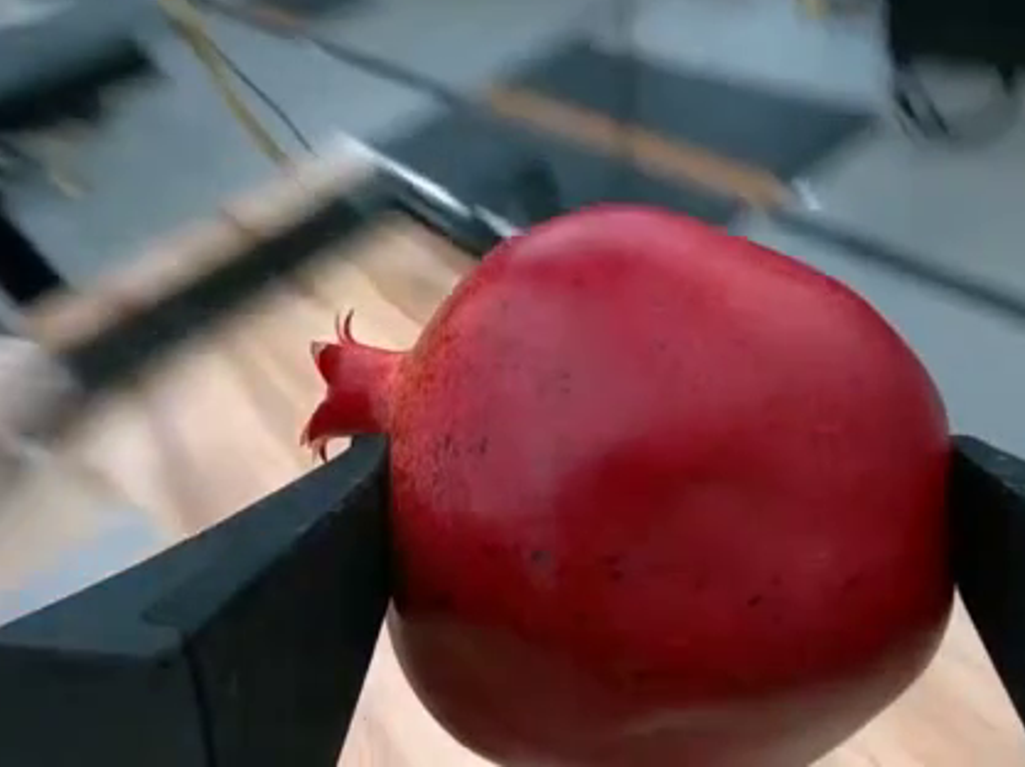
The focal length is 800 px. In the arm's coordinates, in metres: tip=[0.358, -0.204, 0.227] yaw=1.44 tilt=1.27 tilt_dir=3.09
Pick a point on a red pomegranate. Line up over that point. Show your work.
Red pomegranate: at (659, 485)
Going straight down, the gripper lands at: (684, 466)
Offset right in the picture ≈ -0.001 m
Offset up in the picture ≈ -0.019 m
Picture right, in the arm's axes = (cos(yaw), sin(yaw)) = (cos(1.44), sin(1.44)) = (0.130, 0.991)
Picture up, in the arm's axes = (-sin(yaw), cos(yaw)) = (-0.991, 0.130)
Move = offset right × picture right + offset up × picture up = -0.001 × (0.130, 0.991) + (-0.019) × (-0.991, 0.130) = (0.019, -0.003) m
New position = tip + move = (0.358, -0.204) + (0.019, -0.003) = (0.377, -0.207) m
Length of the move = √(0.019² + (-0.003)²) = 0.019 m
Lined up to begin with (within 0.02 m)? 0.019 < 0.02, so yes
